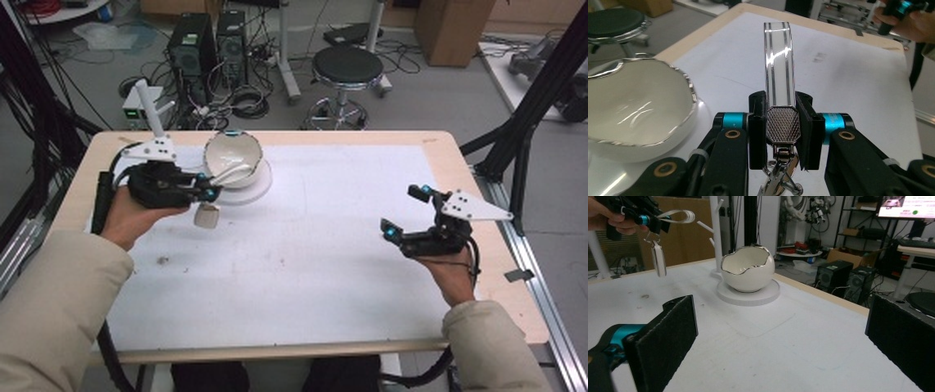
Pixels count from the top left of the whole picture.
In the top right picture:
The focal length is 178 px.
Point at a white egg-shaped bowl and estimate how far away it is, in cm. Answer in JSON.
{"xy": [637, 106], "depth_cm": 25.2}
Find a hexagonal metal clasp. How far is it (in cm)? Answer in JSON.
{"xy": [783, 124], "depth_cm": 8.8}
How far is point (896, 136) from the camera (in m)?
0.31
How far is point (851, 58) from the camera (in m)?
0.47
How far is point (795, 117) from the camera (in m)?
0.09
